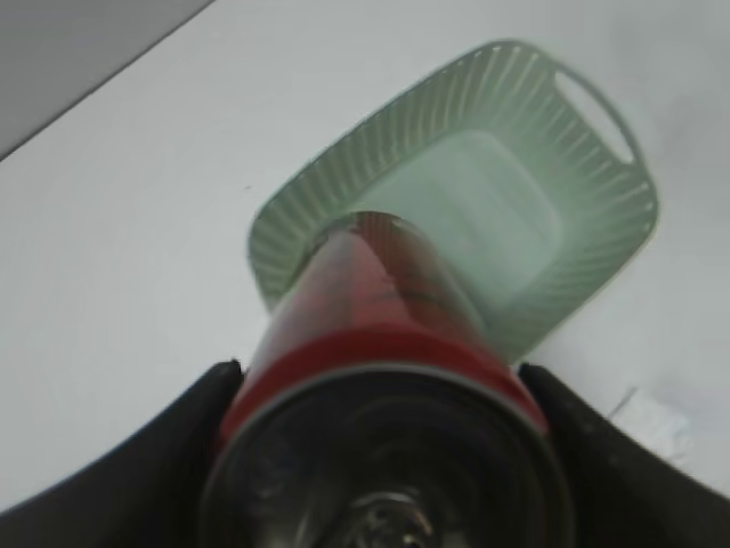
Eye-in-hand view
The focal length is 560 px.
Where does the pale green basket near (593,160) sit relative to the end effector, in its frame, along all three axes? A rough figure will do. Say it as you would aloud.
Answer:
fourteen centimetres right / zero centimetres up / twenty-seven centimetres forward
